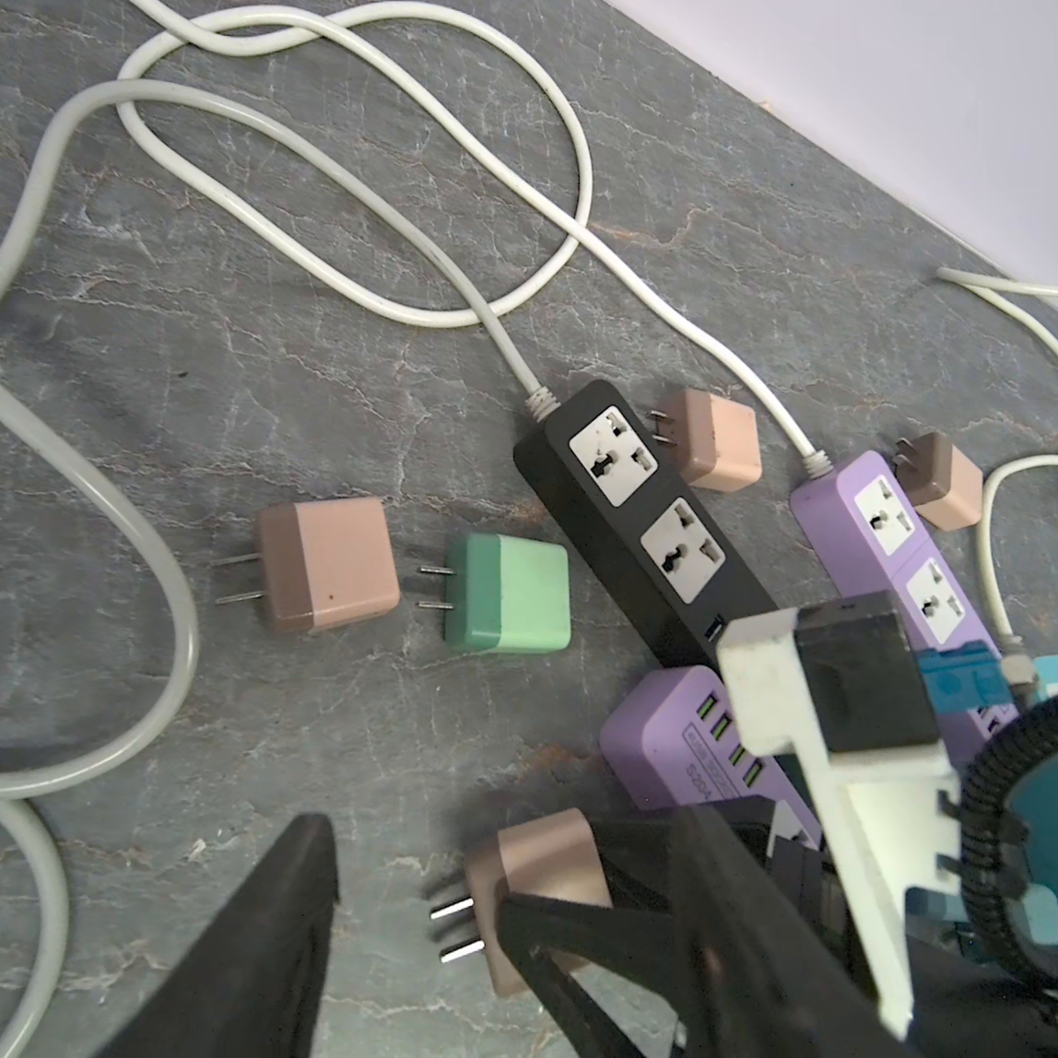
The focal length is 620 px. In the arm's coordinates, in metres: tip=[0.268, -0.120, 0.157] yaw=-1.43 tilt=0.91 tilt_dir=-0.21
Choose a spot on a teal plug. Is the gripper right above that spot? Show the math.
Teal plug: pixel (502, 603)
Where the gripper would land: (316, 800)
Gap right in the picture ~ 0.059 m
Gap up in the picture ~ 0.064 m
Picture right, in the arm's axes = (cos(yaw), sin(yaw)) = (cos(-1.43), sin(-1.43)) = (0.140, -0.990)
Picture up, in the arm's axes = (-sin(yaw), cos(yaw)) = (0.990, 0.140)
Move = gap right * picture right + gap up * picture up = 0.059 * (0.140, -0.990) + 0.064 * (0.990, 0.140) = (0.072, -0.049) m
Goal = tip + move = (0.268, -0.120) + (0.072, -0.049) = (0.340, -0.169) m
Distance to move = sqrt(0.072**2 + (-0.049)**2) = 0.087 m
Lined up (within 0.02 m)? 0.087 >= 0.02, so no
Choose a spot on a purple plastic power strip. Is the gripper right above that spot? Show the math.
Purple plastic power strip: pixel (668, 741)
Where the gripper would land: (316, 800)
Gap right in the picture ~ 0.129 m
Gap up in the picture ~ 0.018 m
Picture right, in the arm's axes = (cos(yaw), sin(yaw)) = (cos(-1.43), sin(-1.43)) = (0.140, -0.990)
Picture up, in the arm's axes = (-sin(yaw), cos(yaw)) = (0.990, 0.140)
Move = gap right * picture right + gap up * picture up = 0.129 * (0.140, -0.990) + 0.018 * (0.990, 0.140) = (0.036, -0.125) m
Goal = tip + move = (0.268, -0.120) + (0.036, -0.125) = (0.304, -0.245) m
Distance to move = sqrt(0.036**2 + (-0.125)**2) = 0.130 m
Lined up (within 0.02 m)? 0.130 >= 0.02, so no
